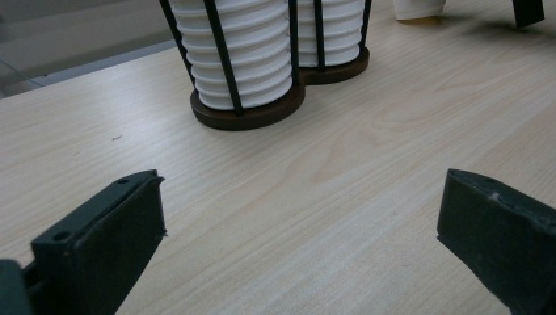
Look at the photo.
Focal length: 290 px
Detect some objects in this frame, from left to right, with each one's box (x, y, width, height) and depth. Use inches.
white cup stack: [170, 0, 122, 110]; 7.7 in
white paper cup: [173, 0, 115, 34]; 7.4 in
white paper cup: [182, 16, 106, 36]; 7.6 in
white paper cup: [191, 50, 100, 34]; 8.5 in
white paper cup: [195, 64, 96, 33]; 8.6 in
white paper cup: [199, 77, 93, 33]; 8.9 in
black plastic part: [203, 0, 41, 116]; 8.5 in
black plastic part: [288, 0, 12, 84]; 8.9 in
white cup stack: [298, 0, 67, 67]; 9.9 in
white paper cup: [298, 12, 65, 27]; 10.0 in
white paper cup: [299, 32, 63, 22]; 10.4 in
white paper cup: [299, 46, 60, 21]; 10.7 in
black plastic part: [313, 0, 14, 71]; 10.2 in
black plastic part: [359, 0, 13, 51]; 11.6 in

